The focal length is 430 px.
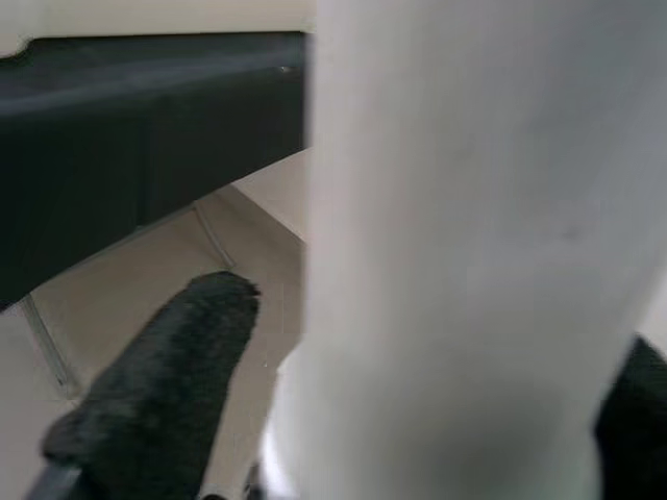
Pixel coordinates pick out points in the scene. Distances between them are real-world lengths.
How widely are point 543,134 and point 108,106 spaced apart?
240 millimetres

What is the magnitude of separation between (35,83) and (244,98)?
13.3 cm

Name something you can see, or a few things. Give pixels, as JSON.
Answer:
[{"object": "tube", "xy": [460, 260]}]

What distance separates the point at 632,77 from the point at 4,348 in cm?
98.2

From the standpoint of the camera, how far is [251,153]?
0.363 m

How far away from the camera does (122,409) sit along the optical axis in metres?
0.057

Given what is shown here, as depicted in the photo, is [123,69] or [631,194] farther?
[123,69]

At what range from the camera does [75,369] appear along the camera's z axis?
0.782 meters

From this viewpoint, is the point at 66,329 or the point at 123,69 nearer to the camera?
the point at 123,69

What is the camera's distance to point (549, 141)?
0.246ft

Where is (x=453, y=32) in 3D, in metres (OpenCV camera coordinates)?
(0.021, -0.040, 0.077)

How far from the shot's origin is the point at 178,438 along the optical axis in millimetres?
63

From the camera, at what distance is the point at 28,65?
9.18 inches

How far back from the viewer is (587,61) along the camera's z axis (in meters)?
0.071

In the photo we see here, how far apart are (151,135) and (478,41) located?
0.772 ft

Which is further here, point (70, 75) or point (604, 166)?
point (70, 75)

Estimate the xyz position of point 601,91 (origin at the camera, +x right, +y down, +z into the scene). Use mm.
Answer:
(46, -28, 74)

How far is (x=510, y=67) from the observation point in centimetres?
7.3
